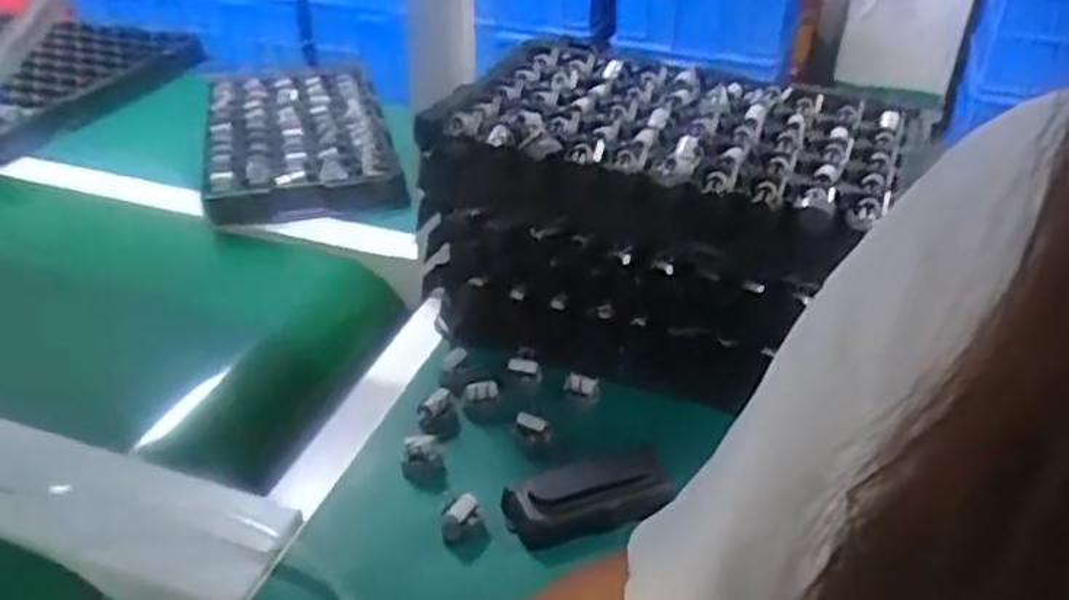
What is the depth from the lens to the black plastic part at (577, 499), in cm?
58.7
